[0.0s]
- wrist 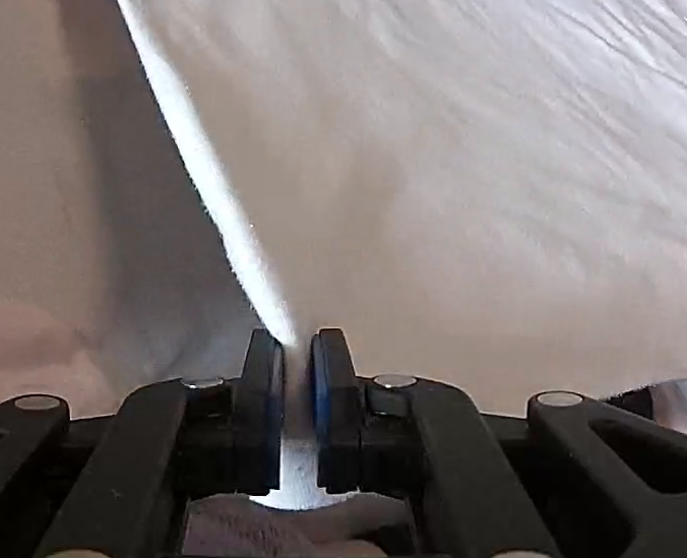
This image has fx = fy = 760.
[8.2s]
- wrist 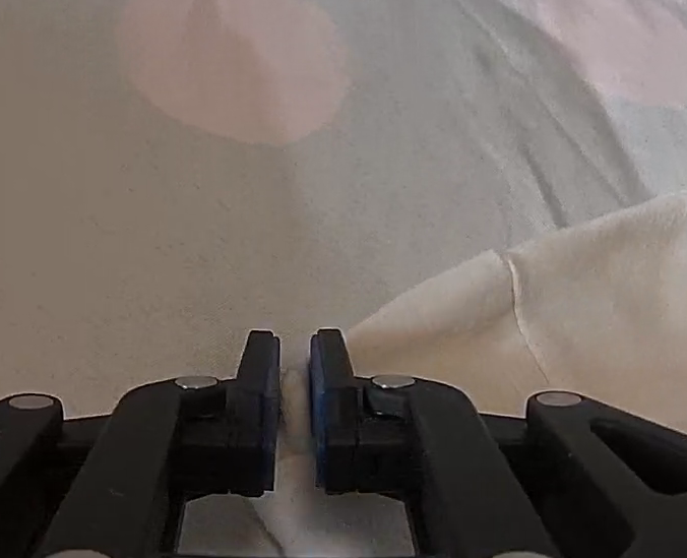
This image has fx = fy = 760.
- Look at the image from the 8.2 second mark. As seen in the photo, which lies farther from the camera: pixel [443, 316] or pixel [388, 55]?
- pixel [388, 55]
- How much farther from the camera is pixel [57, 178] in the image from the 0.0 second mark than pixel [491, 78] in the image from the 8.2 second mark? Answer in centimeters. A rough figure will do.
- 7 centimetres
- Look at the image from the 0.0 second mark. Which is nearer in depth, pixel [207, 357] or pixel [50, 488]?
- pixel [50, 488]
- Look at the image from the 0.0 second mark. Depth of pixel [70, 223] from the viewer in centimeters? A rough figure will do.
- 30 centimetres
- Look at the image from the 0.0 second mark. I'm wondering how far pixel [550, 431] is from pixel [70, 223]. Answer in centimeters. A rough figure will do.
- 26 centimetres
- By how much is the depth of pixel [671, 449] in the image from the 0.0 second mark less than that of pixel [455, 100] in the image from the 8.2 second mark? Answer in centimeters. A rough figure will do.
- 14 centimetres
